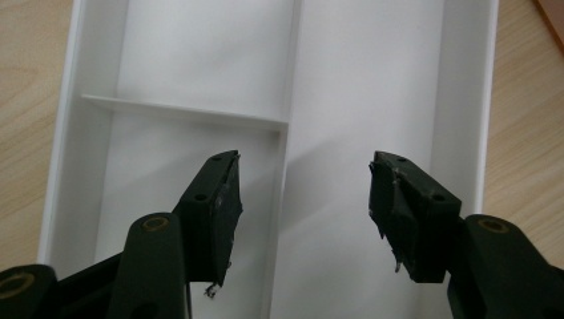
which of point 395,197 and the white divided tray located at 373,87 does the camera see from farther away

The white divided tray located at 373,87

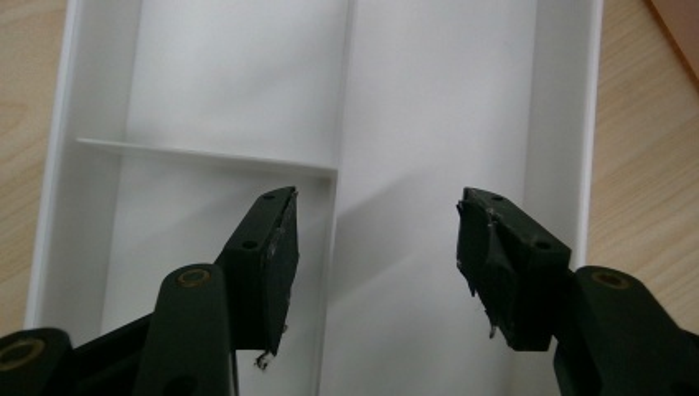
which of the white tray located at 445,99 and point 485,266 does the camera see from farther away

The white tray located at 445,99

